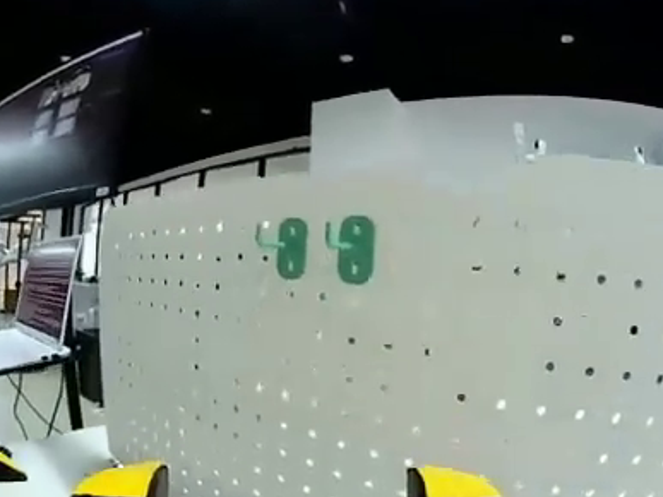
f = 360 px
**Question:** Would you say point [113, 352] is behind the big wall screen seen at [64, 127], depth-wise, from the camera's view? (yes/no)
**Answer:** no

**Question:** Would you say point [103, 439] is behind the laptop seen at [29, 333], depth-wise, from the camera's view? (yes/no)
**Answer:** no

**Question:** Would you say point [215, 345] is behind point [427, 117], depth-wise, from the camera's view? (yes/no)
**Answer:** no

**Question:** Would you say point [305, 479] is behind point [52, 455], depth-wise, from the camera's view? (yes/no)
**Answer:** no

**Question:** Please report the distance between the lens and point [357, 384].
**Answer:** 23 cm

